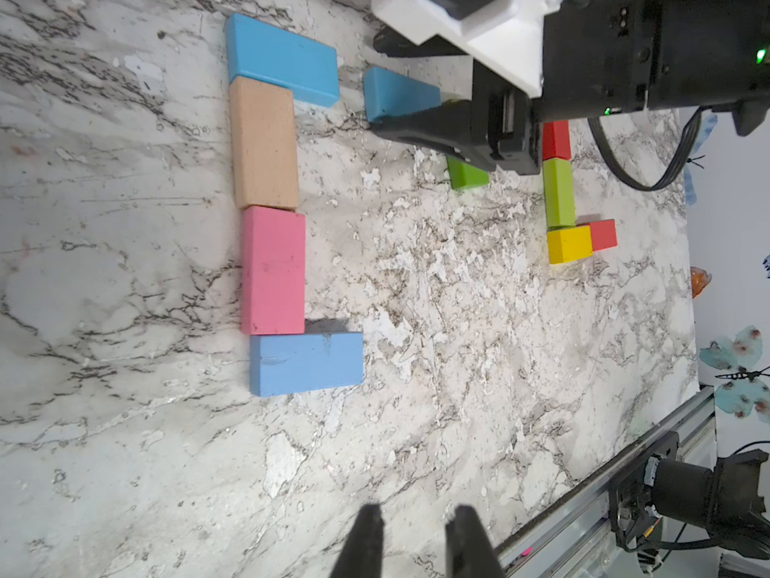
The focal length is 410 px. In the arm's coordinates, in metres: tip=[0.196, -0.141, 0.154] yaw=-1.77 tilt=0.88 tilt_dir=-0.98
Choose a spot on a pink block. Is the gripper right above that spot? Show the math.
Pink block: at (273, 269)
Spot straight below the gripper: (225, 423)
Gap right in the picture ≈ 0.014 m
Gap up in the picture ≈ 0.072 m
Picture right, in the arm's axes = (cos(yaw), sin(yaw)) = (cos(-1.77), sin(-1.77)) = (-0.198, -0.980)
Picture up, in the arm's axes = (-sin(yaw), cos(yaw)) = (0.980, -0.198)
Move = gap right × picture right + gap up × picture up = 0.014 × (-0.198, -0.980) + 0.072 × (0.980, -0.198) = (0.068, -0.028) m
New position = tip + move = (0.196, -0.141) + (0.068, -0.028) = (0.264, -0.169) m
Distance to move = √(0.068² + (-0.028)²) = 0.074 m
Lined up (within 0.02 m)? 0.074 ≥ 0.02, so no
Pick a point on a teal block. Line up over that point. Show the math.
Teal block: at (397, 94)
Spot straight below the gripper: (225, 423)
Gap right in the picture ≈ 0.091 m
Gap up in the picture ≈ 0.189 m
Picture right, in the arm's axes = (cos(yaw), sin(yaw)) = (cos(-1.77), sin(-1.77)) = (-0.198, -0.980)
Picture up, in the arm's axes = (-sin(yaw), cos(yaw)) = (0.980, -0.198)
Move = gap right × picture right + gap up × picture up = 0.091 × (-0.198, -0.980) + 0.189 × (0.980, -0.198) = (0.167, -0.127) m
New position = tip + move = (0.196, -0.141) + (0.167, -0.127) = (0.363, -0.268) m
Distance to move = √(0.167² + (-0.127)²) = 0.210 m
Lined up before moving (within 0.02 m)? 0.210 ≥ 0.02, so no
